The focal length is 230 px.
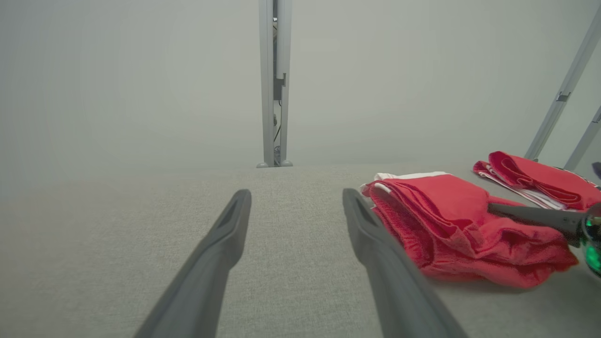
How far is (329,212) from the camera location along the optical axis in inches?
11.96

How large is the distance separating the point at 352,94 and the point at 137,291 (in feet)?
2.219

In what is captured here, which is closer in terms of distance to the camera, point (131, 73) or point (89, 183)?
point (89, 183)

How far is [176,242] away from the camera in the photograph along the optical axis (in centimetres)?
24.8

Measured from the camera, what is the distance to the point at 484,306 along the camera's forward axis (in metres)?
0.199

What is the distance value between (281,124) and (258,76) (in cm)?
15.0

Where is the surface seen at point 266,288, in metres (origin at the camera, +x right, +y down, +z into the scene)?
(-0.031, 0.098, 0.205)

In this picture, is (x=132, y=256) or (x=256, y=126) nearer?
(x=132, y=256)

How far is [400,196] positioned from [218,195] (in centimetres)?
24.5

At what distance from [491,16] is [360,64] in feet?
1.334

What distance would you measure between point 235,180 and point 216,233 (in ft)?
1.045

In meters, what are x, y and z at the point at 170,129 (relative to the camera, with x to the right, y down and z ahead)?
(-0.368, -0.139, 0.642)

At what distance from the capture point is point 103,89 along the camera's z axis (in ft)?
1.844

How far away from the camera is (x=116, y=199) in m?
0.322

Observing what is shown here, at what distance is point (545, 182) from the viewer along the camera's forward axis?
36.3 cm

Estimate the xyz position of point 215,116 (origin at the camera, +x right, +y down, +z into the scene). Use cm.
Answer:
(-24.2, -17.7, 64.6)

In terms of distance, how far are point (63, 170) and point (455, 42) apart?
120.2 centimetres

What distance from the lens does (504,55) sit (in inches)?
27.35

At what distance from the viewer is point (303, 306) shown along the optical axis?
193mm

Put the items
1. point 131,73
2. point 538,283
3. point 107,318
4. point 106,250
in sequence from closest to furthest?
point 107,318 < point 538,283 < point 106,250 < point 131,73

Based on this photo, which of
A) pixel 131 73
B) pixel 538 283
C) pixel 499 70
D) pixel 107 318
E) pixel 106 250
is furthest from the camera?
pixel 499 70

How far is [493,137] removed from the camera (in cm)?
84.3

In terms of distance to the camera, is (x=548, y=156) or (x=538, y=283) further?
(x=548, y=156)
